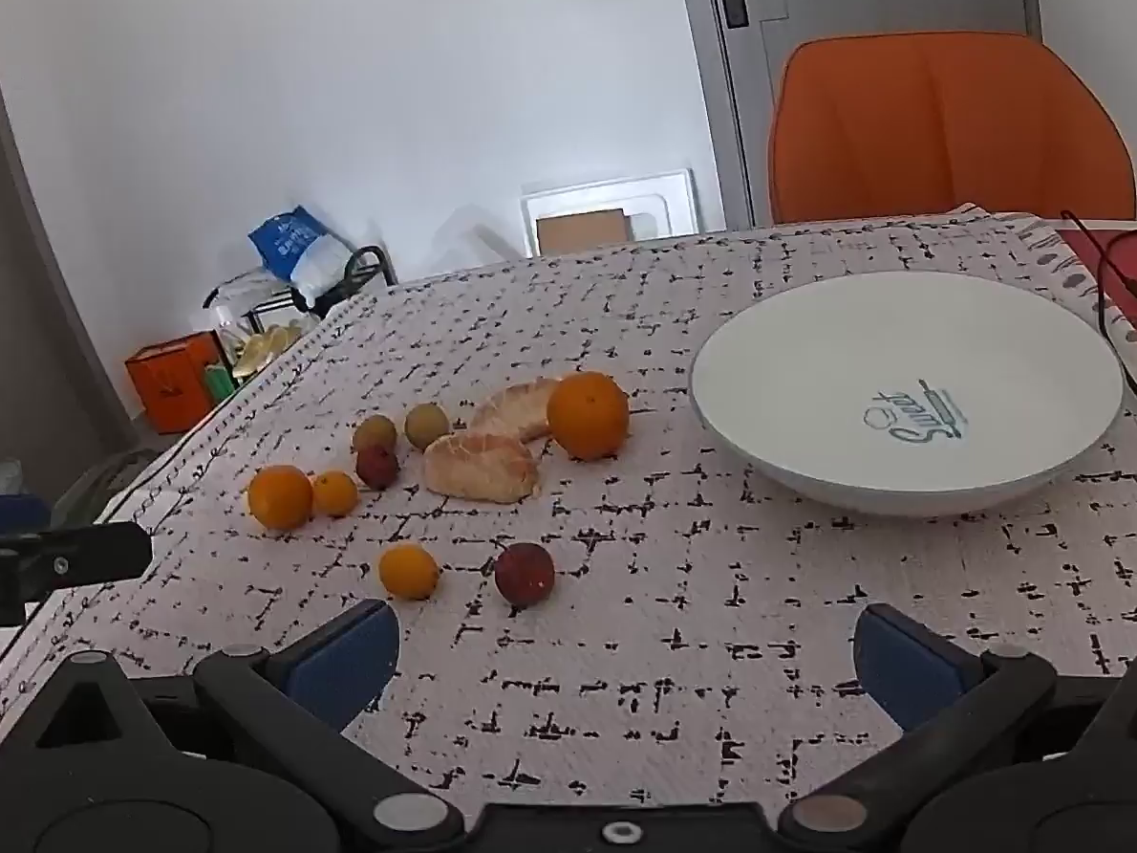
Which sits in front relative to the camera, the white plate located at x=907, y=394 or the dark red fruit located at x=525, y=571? The dark red fruit
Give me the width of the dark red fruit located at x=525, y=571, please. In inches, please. 1 inch
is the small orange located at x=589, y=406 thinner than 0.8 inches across No
